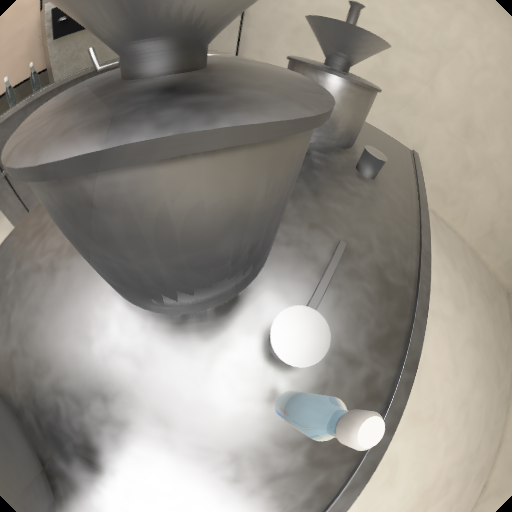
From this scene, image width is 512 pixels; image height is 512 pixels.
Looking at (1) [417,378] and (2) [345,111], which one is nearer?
(2) [345,111]

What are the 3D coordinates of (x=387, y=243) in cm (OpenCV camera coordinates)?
(36.9, -3.5, 51.3)

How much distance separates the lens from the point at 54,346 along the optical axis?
0.250m

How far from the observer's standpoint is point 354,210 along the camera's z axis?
1.833 ft

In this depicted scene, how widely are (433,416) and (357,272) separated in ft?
5.813

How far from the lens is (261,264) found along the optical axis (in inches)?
14.49

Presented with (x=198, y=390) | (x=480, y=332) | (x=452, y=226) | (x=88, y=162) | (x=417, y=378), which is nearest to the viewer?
(x=88, y=162)

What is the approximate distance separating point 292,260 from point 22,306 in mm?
650

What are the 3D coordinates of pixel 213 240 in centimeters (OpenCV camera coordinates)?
(-4.0, -1.4, 19.4)

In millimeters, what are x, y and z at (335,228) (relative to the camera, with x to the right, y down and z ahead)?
(201, -69, 505)

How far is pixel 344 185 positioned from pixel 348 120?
30.9 cm

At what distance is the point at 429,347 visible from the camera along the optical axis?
1219 millimetres

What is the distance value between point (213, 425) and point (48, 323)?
0.381m

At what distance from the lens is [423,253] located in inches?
19.98

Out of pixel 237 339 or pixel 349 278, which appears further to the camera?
pixel 349 278

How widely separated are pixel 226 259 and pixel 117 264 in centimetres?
12.2

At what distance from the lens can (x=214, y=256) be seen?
21.9 cm

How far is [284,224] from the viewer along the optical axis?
0.484m

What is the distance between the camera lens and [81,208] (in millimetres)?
116

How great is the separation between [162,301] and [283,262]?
0.248 metres

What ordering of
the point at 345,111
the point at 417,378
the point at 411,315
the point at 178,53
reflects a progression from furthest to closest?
1. the point at 417,378
2. the point at 345,111
3. the point at 411,315
4. the point at 178,53

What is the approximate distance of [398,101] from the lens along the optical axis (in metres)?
1.618

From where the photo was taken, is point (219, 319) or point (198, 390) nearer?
point (198, 390)
